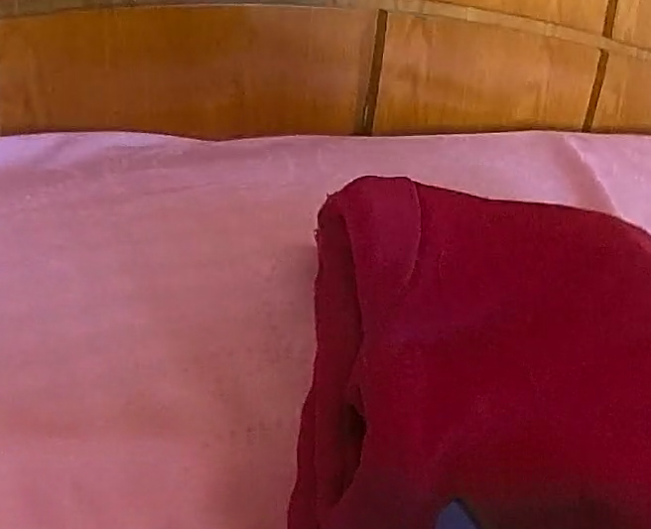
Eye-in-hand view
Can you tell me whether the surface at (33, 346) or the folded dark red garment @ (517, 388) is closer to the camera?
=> folded dark red garment @ (517, 388)
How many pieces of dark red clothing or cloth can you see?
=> There is one dark red piece of cloth.
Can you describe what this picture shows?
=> A folded dark red garment lies on a pink sheet in front of brown wooden panels, with the tip of a dark bluish object at the bottom edge.
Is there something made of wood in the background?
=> Yes, there is.
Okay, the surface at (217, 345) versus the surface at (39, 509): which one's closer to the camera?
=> surface at (39, 509)
